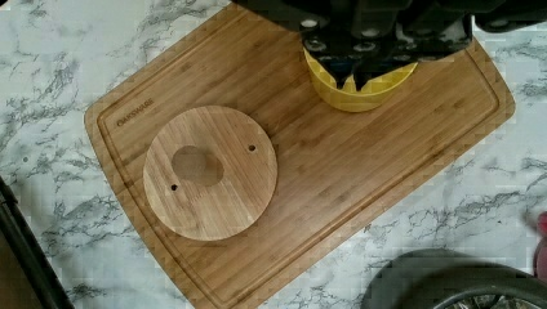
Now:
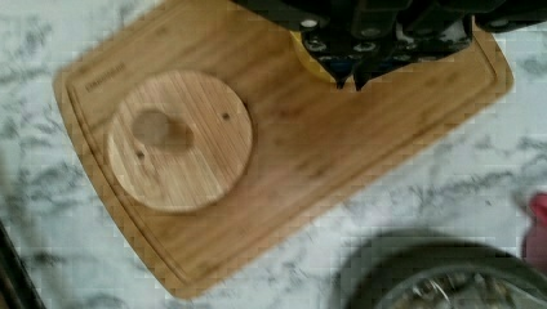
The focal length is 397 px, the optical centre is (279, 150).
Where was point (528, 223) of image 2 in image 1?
[538, 243]
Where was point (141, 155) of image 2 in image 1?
[175, 187]
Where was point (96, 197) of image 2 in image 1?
[131, 229]
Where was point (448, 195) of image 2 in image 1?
[461, 215]
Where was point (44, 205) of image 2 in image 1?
[81, 238]
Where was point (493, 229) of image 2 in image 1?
[505, 246]
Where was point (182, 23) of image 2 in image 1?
[206, 60]
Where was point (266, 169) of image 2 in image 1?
[291, 196]
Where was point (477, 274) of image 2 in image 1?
[502, 297]
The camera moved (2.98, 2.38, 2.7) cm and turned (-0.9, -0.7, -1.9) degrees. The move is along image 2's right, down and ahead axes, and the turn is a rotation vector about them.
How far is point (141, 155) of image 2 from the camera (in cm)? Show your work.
In image 1: (175, 187)
Lens distortion: small
Corrected for the turn = (175, 187) rotated by (0.9, 0.7, 1.9) degrees = (179, 177)
Shift in x = 179 - 141 = 38 px
Pixels from centre = 179 - 279 = -100 px
Depth = (focal length · move right - pixels from centre · move ahead) / shift = (397 · 2.98 - (-100) · 2.7) / 38 = (1183.06 - (-270)) / 38 = 1453.06 / 38 = 38.2 cm
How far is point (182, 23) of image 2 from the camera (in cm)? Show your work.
In image 1: (206, 60)
Lens distortion: small
Corrected for the turn = (206, 60) rotated by (0.9, 0.7, 1.9) degrees = (214, 51)
Shift in x = 214 - 182 = 32 px
Pixels from centre = 214 - 279 = -65 px
Depth = (focal length · move right - pixels from centre · move ahead) / shift = (397 · 2.98 - (-65) · 2.7) / 32 = (1183.06 - (-175.5)) / 32 = 1358.56 / 32 = 42.5 cm
